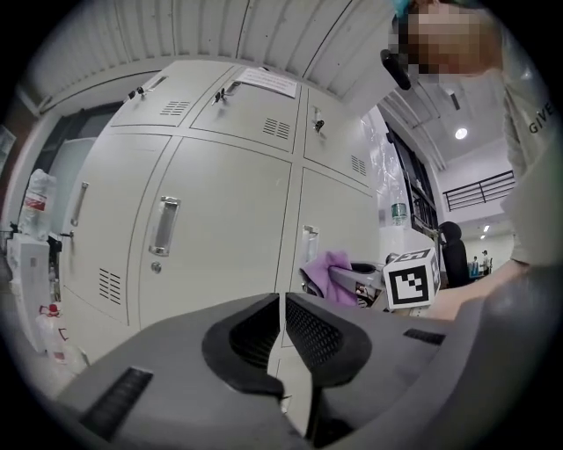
depth at the point at x=193, y=212 (centimeters): 21.8
the point at x=171, y=227 z-depth (centimeters): 20.0
the point at x=351, y=166 depth (from camera) (centimeters): 38.1
which nearer the point at x=248, y=302 or the point at x=300, y=250: point at x=248, y=302
